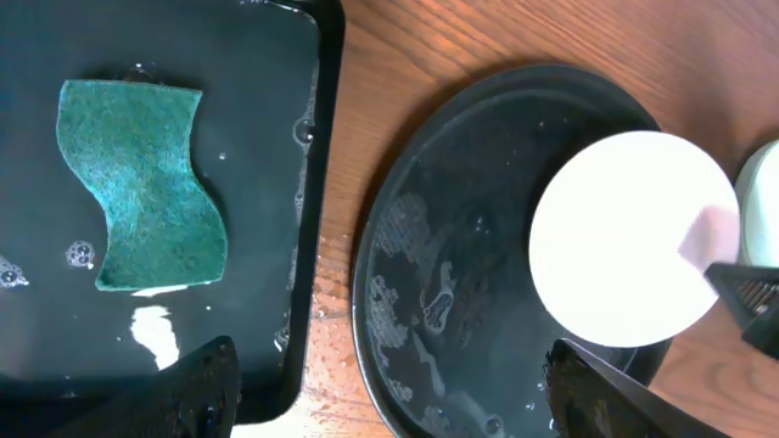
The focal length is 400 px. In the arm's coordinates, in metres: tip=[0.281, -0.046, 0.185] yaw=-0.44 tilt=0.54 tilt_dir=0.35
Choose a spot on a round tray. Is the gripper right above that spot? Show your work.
Round tray: pixel (463, 303)
Where the gripper would land: (281, 246)
Error right in the picture ~ 0.145 m
Error up in the picture ~ -0.054 m
Picture right, in the arm's axes = (cos(yaw), sin(yaw)) = (cos(-0.44), sin(-0.44)) = (0.905, -0.426)
Picture up, in the arm's axes = (-sin(yaw), cos(yaw)) = (0.426, 0.905)
Move = error right * picture right + error up * picture up = 0.145 * (0.905, -0.426) + (-0.054) * (0.426, 0.905) = (0.108, -0.111) m
Goal = tip + move = (0.281, -0.046) + (0.108, -0.111) = (0.389, -0.157) m
Length of the move = sqrt(0.108**2 + (-0.111)**2) = 0.155 m
Lined up (within 0.02 m)? 0.155 >= 0.02, so no
